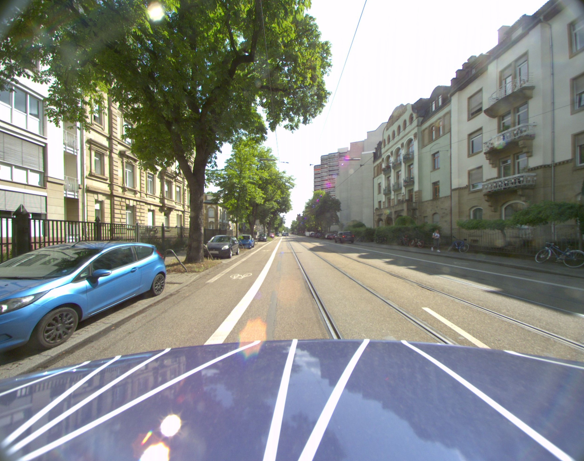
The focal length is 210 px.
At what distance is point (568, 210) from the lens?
9.50 m

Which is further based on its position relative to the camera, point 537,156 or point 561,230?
point 537,156

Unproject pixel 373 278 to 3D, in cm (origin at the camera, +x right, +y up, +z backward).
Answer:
(292, -170, -745)

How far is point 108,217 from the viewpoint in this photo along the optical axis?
17332 mm

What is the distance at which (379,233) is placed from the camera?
26.1 meters

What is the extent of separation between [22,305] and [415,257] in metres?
15.9

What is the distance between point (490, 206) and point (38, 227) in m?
26.9

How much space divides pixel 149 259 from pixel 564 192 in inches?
893

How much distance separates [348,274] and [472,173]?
20.7 m

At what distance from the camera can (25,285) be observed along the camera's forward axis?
3381 millimetres

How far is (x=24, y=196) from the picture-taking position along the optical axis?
11889mm

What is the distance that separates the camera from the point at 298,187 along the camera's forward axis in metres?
25.9

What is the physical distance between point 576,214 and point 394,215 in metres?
21.2

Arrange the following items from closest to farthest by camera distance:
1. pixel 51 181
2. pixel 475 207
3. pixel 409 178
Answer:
pixel 51 181 → pixel 475 207 → pixel 409 178

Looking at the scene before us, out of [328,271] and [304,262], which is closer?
[328,271]

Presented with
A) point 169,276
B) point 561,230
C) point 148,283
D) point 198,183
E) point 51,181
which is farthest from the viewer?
point 51,181

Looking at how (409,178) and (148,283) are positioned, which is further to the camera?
(409,178)

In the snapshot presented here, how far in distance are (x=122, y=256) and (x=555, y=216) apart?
16802 millimetres

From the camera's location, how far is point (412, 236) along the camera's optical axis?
858 inches

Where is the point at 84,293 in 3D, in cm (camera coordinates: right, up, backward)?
(-349, -107, -362)

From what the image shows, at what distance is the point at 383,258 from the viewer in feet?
41.7

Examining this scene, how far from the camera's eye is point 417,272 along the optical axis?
8434 mm

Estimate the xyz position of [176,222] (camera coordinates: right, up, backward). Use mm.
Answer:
(-15053, 1095, -28022)
